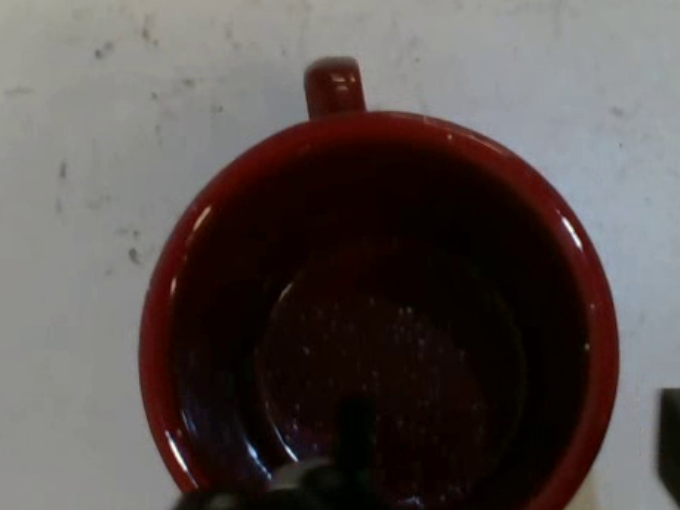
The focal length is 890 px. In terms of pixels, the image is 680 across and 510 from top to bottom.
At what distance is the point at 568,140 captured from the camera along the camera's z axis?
0.274 metres

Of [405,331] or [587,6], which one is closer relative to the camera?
[405,331]

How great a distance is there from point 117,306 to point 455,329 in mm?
105

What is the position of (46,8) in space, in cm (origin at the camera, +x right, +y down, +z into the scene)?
(-9.6, -8.1, 30.1)

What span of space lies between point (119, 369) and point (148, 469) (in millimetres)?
32

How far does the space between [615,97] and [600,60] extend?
1.3cm

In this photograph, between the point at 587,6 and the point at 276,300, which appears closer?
the point at 276,300

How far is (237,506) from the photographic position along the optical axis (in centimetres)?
12.9

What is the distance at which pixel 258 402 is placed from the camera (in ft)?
0.819

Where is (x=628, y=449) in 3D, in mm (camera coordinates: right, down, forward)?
(83, 56, 255)

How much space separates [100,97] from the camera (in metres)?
0.293

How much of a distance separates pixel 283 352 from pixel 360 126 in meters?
0.086

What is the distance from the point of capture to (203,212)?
0.194m

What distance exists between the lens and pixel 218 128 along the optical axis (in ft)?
0.941

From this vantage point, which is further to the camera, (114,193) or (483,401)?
(114,193)

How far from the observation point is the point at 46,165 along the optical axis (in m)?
0.291

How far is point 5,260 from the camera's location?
0.938ft

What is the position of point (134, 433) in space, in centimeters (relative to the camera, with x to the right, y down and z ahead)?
(-6.2, 5.4, 27.1)

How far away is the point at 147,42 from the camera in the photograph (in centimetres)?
29.5

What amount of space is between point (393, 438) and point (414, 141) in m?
0.094

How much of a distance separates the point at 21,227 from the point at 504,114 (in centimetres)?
15.6
